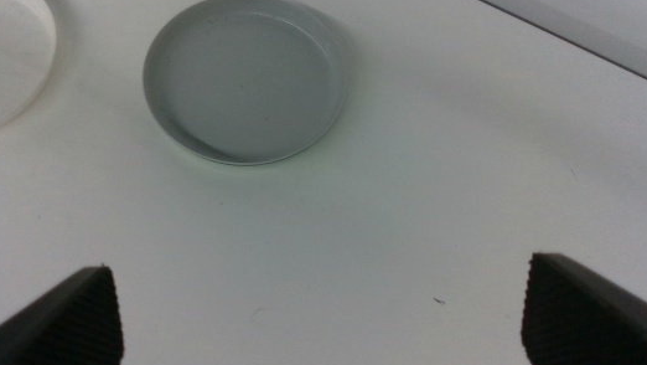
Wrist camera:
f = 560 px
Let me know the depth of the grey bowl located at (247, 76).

52.0 cm

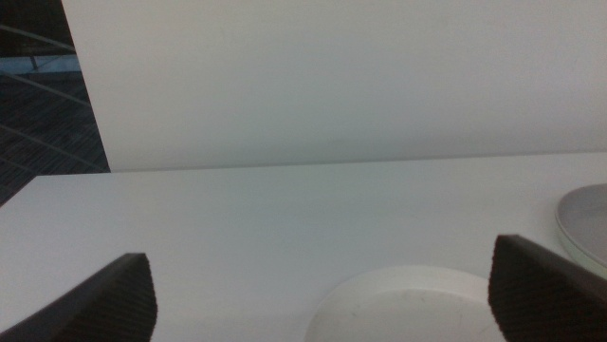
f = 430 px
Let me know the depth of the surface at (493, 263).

11.8 cm

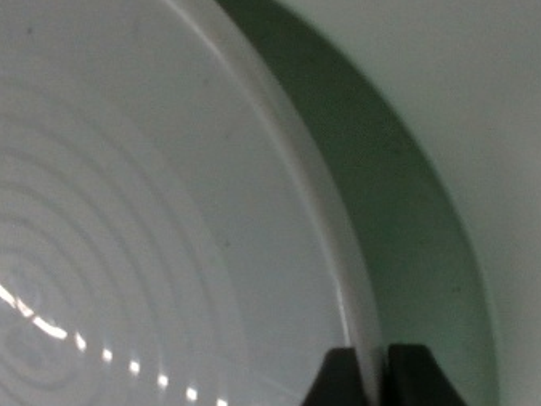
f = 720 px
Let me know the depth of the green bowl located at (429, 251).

15.8 cm

